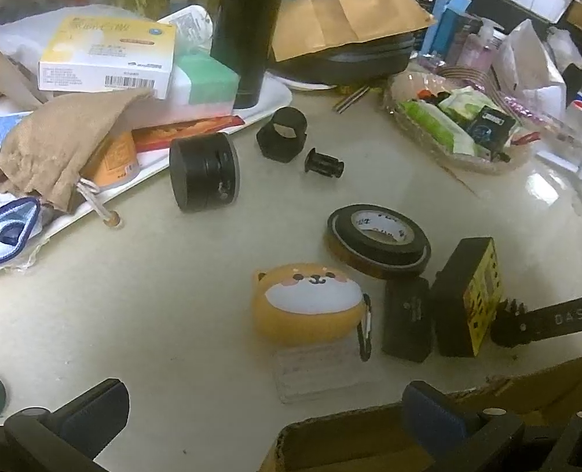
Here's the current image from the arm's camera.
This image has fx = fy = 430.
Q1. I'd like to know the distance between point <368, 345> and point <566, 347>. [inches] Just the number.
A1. 8.8

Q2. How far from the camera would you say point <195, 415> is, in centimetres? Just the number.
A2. 22.4

